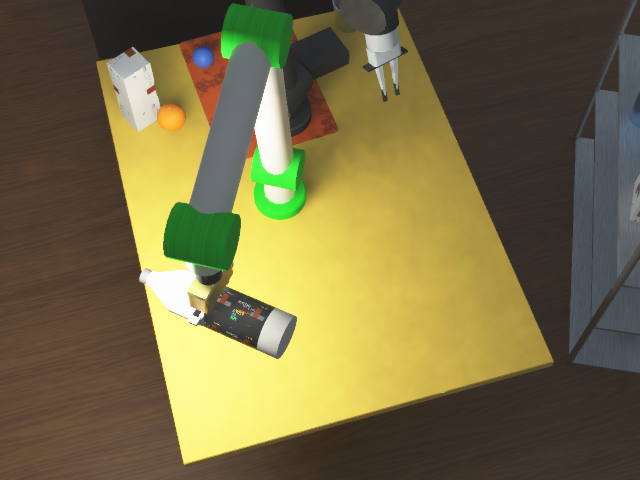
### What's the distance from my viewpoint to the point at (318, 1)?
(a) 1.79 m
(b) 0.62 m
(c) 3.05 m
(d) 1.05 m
(c)

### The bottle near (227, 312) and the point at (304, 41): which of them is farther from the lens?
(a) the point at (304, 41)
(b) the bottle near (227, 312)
(a)

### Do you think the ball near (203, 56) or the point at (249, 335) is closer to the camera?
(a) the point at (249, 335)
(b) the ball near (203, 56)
(a)

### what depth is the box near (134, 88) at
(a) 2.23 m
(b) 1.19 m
(a)

